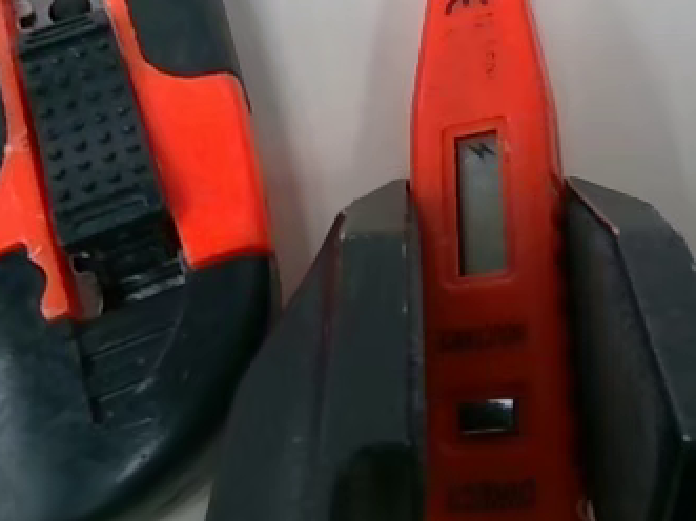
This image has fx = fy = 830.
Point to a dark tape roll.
not in view
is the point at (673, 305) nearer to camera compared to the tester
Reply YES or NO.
YES
